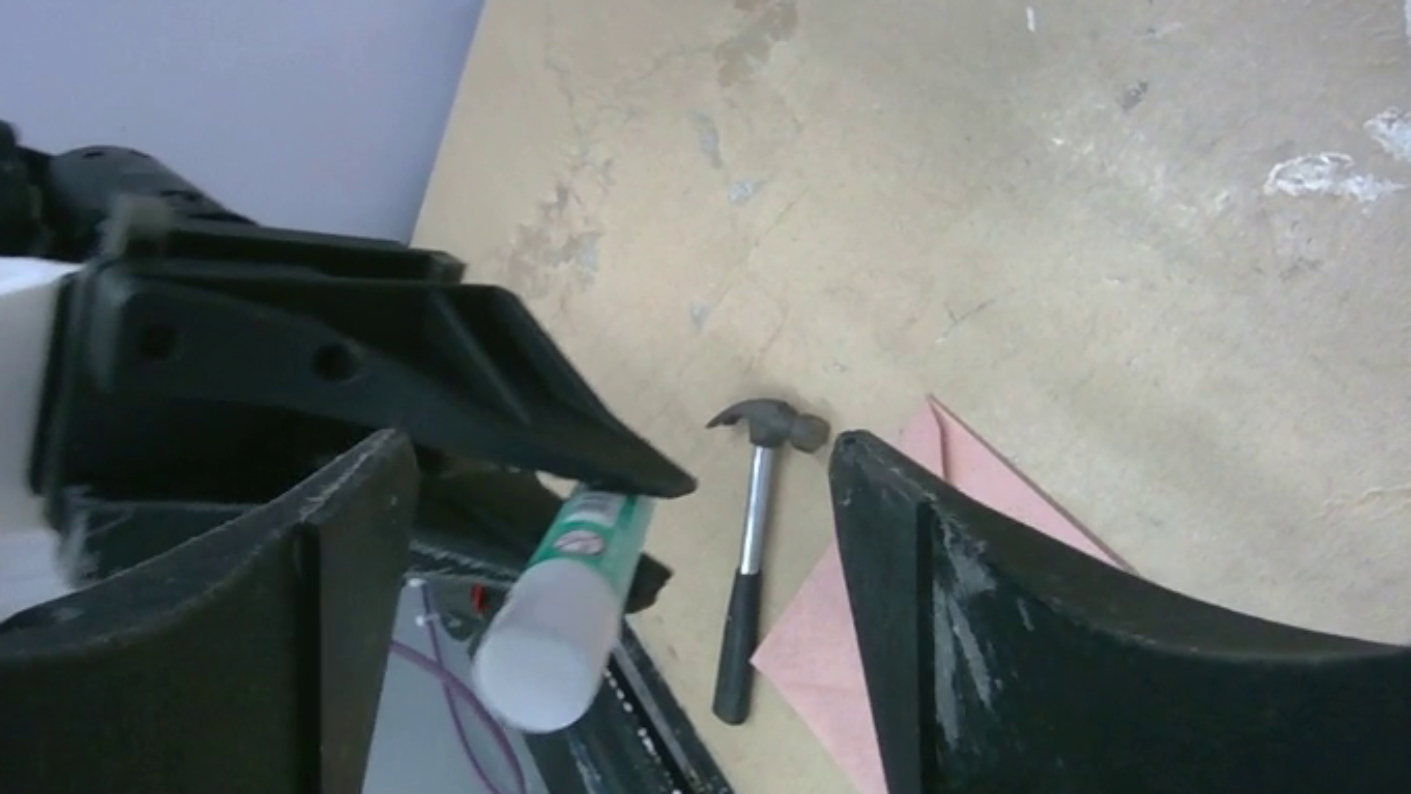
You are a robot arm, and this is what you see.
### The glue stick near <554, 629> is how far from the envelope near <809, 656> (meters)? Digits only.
0.300

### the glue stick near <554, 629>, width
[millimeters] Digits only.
20

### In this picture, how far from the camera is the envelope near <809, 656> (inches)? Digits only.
16.6

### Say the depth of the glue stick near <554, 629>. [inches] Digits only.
6.0

